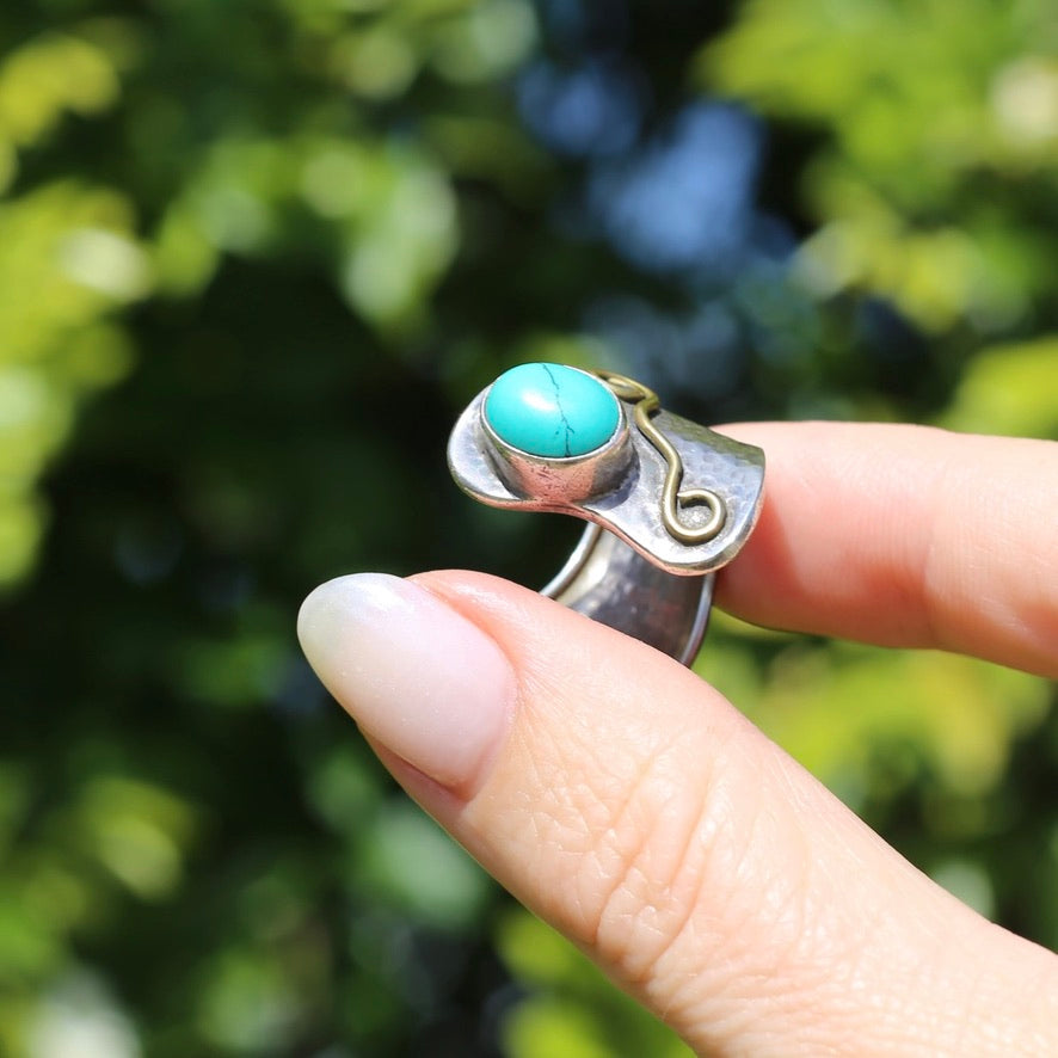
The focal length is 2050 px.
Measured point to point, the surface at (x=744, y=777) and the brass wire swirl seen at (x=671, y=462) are 25 mm apart.
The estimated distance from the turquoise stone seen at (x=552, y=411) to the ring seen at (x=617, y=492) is 8 mm.
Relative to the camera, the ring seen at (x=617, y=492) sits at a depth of 143 mm.
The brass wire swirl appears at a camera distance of 144 mm.
